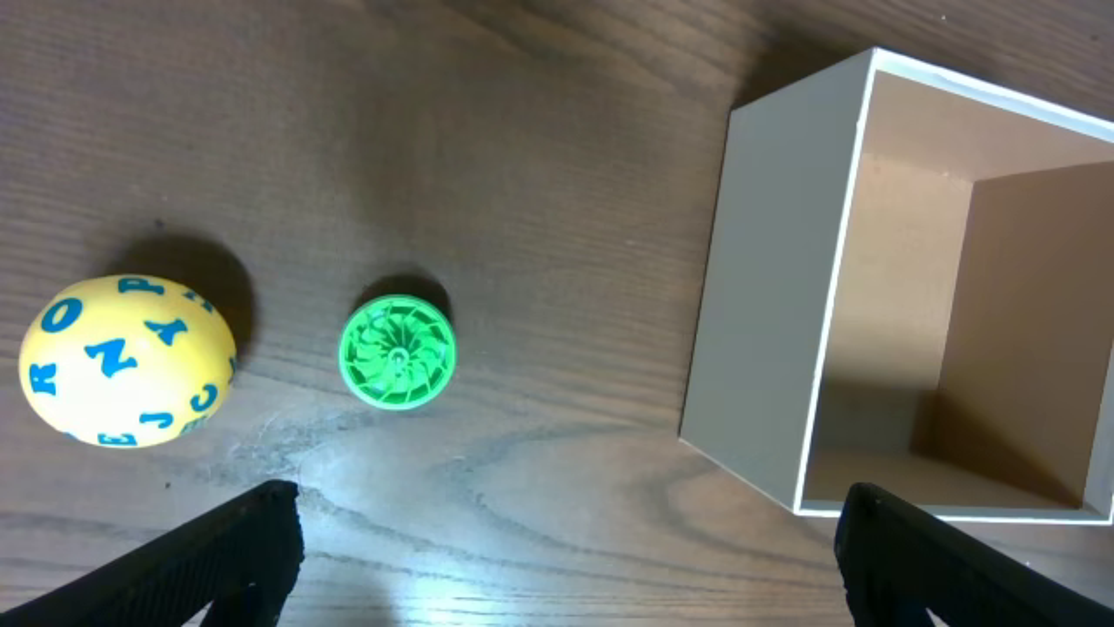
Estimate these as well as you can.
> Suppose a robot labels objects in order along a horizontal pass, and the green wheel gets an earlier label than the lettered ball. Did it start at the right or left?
right
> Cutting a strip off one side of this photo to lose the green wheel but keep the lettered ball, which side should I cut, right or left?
right
